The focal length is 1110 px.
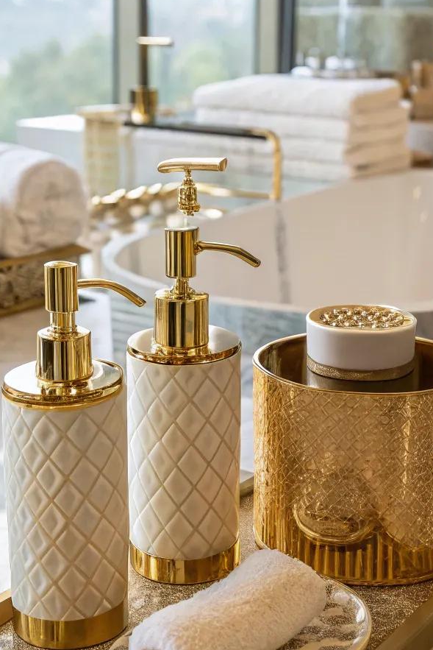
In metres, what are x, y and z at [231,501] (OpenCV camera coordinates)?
(0.01, 0.11, 0.69)

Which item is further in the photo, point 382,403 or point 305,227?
point 305,227

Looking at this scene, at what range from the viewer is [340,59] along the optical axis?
12.1ft

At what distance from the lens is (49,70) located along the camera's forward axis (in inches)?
139

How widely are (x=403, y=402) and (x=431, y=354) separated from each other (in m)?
0.11

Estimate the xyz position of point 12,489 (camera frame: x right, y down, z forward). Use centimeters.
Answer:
(-11, 9, 62)

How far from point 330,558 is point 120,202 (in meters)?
1.60

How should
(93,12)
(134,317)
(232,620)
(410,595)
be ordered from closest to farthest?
(232,620), (410,595), (134,317), (93,12)

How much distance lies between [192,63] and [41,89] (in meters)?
0.82

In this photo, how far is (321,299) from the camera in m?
2.87

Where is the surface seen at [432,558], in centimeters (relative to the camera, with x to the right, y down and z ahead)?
(14, 15, 70)

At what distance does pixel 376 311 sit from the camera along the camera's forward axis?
0.76m

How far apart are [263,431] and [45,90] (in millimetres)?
2964

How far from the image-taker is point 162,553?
0.69m

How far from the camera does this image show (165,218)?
2.27 m

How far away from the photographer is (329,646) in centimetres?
61

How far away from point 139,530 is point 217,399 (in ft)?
0.34

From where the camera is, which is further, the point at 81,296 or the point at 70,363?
the point at 81,296

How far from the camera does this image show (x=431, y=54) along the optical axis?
415cm

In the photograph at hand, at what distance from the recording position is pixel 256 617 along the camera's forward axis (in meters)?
0.59

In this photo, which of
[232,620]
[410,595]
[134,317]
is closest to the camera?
[232,620]

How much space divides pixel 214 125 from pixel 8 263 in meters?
1.44

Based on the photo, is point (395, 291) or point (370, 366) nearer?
point (370, 366)
